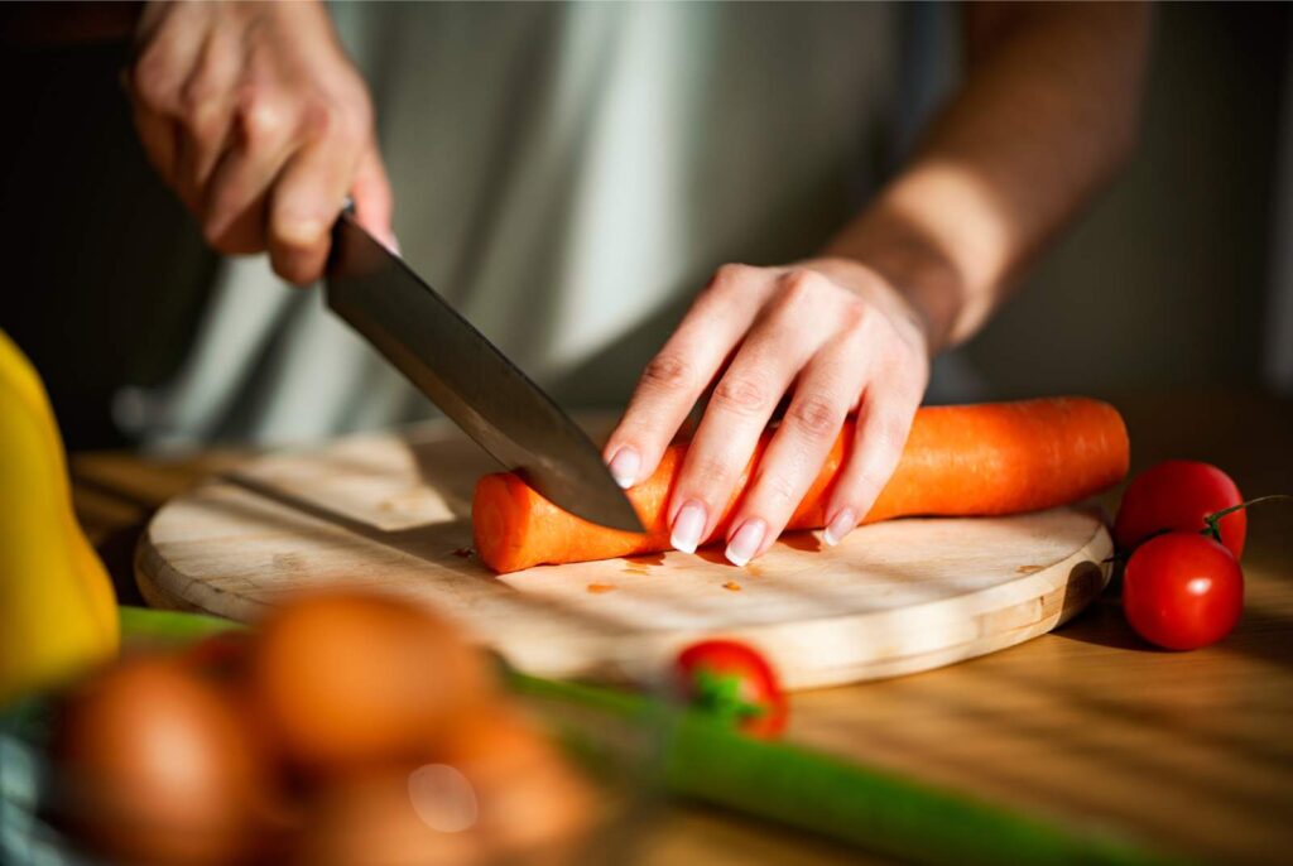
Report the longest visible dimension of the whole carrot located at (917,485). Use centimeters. 21.9 centimetres, roughly.
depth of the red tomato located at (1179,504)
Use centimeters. I'd say 59.3 centimetres.
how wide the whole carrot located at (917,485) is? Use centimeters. Looks like 3.2 centimetres.
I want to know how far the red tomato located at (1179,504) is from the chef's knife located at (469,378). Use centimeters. roughly 23.2 centimetres
